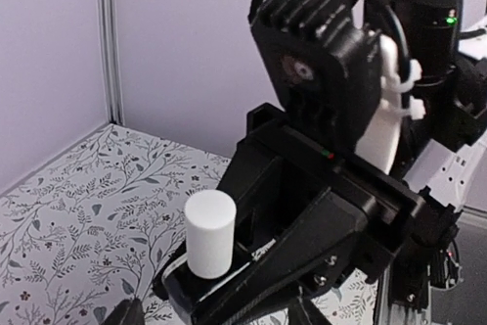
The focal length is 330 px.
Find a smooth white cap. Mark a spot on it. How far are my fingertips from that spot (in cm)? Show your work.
Where the fingertips would meet: pixel (216, 315), depth ~ 9.4 cm
Smooth white cap: pixel (210, 208), depth ~ 9.9 cm
Forward = object depth - fingertip depth = 9.9 - 9.4 = 0.5 cm
Right of the fingertips ~ -0.2 cm
Down from the fingertips ~ -3.3 cm
Straight-line distance = sqrt(forward**2 + right**2 + down**2) = sqrt(0.5**2 + (-0.2)**2 + (-3.3)**2) = 3.3 cm
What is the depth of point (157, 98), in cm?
82.9
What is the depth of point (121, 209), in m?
0.59
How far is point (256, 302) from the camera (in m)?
0.12
